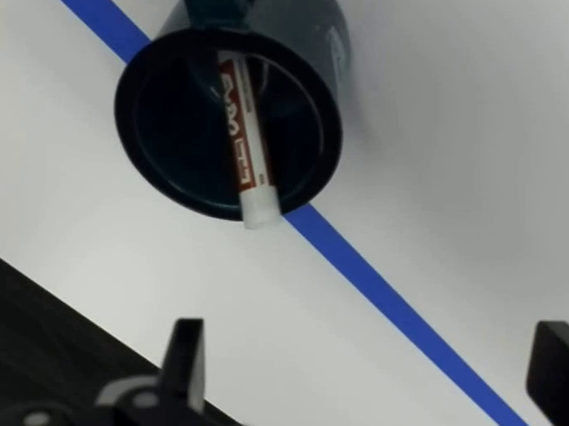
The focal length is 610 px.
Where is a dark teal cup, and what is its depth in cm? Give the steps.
Location: (262, 14)
Edges: (116, 95), (339, 95)
Apparent span = 339 - 116 = 223 px
Real span: about 9.8 cm
Depth = focal length * real span / apparent span = 610 * 9.8 / 223 = 26.8 cm
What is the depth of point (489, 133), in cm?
35.6
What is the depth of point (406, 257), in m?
0.439
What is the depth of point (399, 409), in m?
0.586
